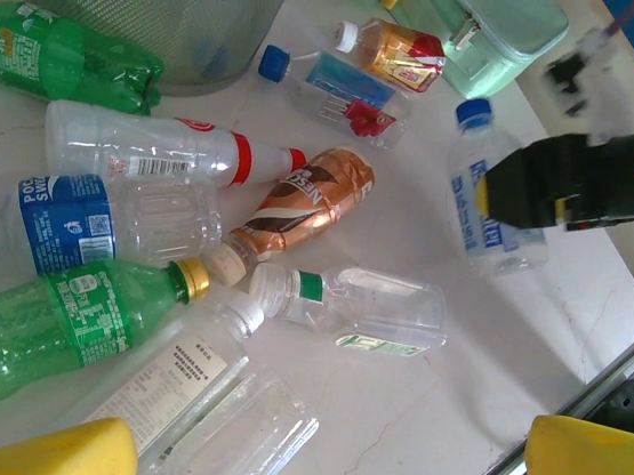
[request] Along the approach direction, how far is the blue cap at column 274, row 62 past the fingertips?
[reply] Still 0.408m.
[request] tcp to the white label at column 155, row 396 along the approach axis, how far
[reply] About 0.130m, forward only.
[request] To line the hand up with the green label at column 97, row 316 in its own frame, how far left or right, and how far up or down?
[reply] It's 0.131m left and 0.061m down.
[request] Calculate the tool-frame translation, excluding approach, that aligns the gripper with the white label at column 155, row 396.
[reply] It's 0.098m left and 0.102m down in the gripper's frame.
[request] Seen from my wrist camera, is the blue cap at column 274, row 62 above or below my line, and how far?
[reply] Moving 0.069m up aligns it.
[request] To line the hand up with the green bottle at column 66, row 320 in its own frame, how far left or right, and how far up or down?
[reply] You'd move 0.145m left and 0.058m down.
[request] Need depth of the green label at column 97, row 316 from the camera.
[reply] I'd estimate 0.255m.
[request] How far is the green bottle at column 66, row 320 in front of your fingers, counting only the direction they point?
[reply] 0.141m along the approach axis.
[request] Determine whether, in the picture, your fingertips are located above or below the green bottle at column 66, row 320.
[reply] The fingertips appear below the green bottle at column 66, row 320 in the picture.
